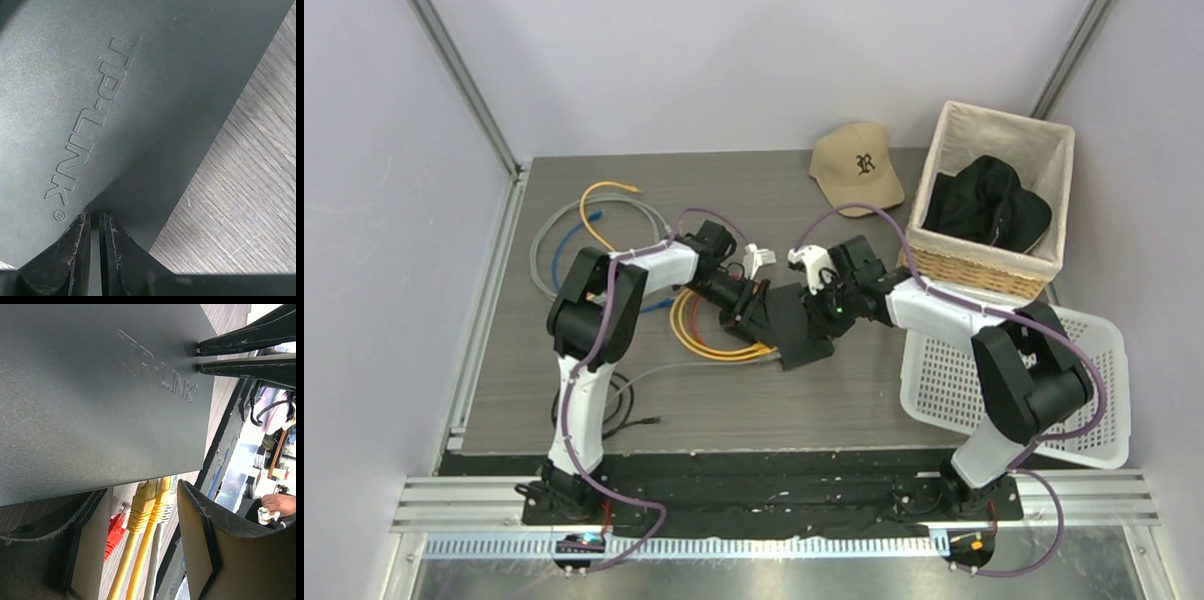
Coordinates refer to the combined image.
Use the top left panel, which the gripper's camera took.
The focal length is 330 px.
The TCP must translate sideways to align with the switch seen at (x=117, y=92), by 0.4 in right.
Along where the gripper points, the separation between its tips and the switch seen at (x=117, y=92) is 1.1 in.
